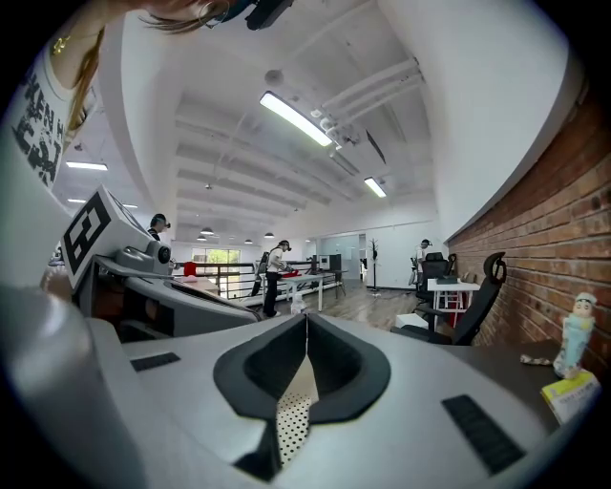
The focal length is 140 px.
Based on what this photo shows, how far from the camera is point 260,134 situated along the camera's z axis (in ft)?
7.74

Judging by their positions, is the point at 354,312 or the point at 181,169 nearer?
the point at 354,312

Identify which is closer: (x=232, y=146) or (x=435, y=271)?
(x=435, y=271)

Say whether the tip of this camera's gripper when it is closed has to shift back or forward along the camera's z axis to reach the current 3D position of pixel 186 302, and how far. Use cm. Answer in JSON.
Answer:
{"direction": "back", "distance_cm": 3.5}

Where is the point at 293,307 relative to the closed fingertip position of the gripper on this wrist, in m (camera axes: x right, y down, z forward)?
(-0.057, 0.246, 0.533)

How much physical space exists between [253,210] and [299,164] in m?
3.21

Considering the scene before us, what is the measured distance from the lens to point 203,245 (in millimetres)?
5239

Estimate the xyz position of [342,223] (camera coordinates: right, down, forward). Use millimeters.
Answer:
(1413, -813, 5682)

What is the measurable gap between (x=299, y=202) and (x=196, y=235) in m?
4.66

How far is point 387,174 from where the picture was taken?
126.01 inches

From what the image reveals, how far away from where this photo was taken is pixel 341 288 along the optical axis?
5.10 metres

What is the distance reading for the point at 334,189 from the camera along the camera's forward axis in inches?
178.53

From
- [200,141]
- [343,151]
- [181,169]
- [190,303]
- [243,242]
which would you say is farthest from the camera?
[243,242]

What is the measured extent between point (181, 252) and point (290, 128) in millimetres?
6181

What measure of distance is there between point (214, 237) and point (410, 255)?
7336 mm

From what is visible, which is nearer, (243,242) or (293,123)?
(293,123)

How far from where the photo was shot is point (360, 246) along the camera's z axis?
17.237 ft

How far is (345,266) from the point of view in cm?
545.7

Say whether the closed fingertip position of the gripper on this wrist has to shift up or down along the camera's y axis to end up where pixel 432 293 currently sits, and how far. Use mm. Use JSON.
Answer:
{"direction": "down", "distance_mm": 802}

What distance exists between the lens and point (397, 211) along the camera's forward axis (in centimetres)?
427.2

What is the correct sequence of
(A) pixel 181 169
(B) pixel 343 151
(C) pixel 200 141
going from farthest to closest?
1. (A) pixel 181 169
2. (C) pixel 200 141
3. (B) pixel 343 151

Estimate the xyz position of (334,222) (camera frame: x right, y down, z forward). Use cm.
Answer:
(114.1, -88.0, 589.4)

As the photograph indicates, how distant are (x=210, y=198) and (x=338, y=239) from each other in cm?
534.4

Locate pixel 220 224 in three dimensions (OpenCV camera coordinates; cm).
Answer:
(-377.5, -79.1, 566.3)

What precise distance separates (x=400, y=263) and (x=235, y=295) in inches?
197.29

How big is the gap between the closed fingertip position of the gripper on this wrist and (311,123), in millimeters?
2259

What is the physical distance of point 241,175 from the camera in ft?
12.99
